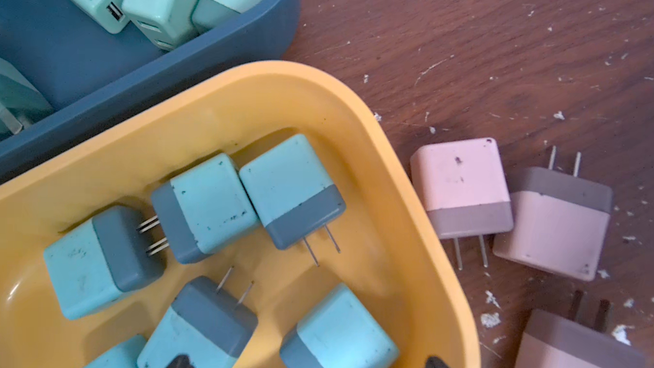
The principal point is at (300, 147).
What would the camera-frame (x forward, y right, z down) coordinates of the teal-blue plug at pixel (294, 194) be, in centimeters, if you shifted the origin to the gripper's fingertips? (6.9, -0.4, -4.1)
